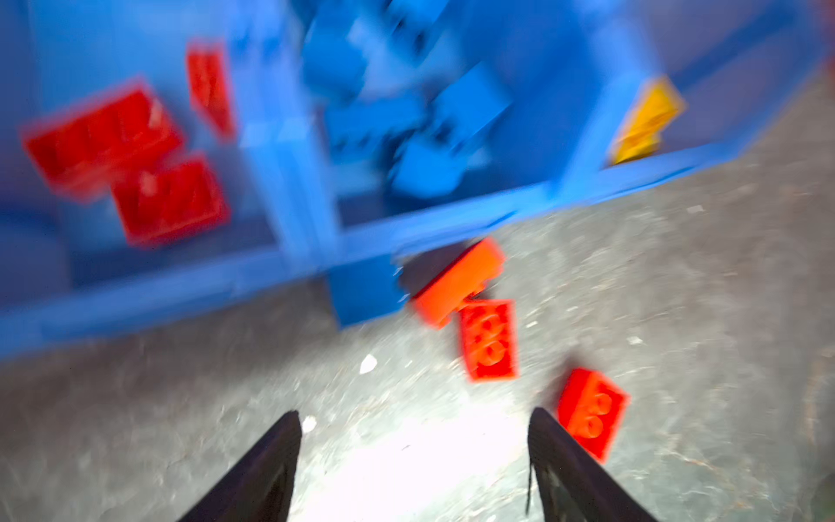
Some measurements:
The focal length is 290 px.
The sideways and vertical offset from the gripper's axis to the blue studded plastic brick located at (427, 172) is 0.8 centimeters to the right and 4.9 centimeters up.
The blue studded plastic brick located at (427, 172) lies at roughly 18.7 centimeters from the camera.
